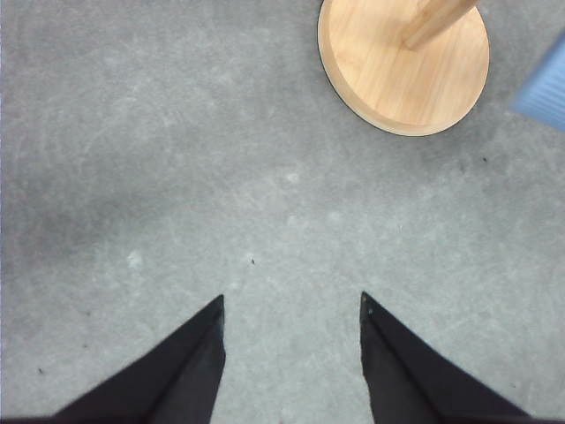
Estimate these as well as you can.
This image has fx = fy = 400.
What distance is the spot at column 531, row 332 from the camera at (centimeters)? The spot at column 531, row 332 appears at a camera distance of 34.3 centimeters.
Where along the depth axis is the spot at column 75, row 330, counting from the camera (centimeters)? The camera is separated from the spot at column 75, row 330 by 26.1 centimeters.
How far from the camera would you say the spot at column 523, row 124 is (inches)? The camera sees the spot at column 523, row 124 at a depth of 14.5 inches.
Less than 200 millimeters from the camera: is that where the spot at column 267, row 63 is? No.
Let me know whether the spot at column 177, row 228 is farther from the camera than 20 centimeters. Yes.
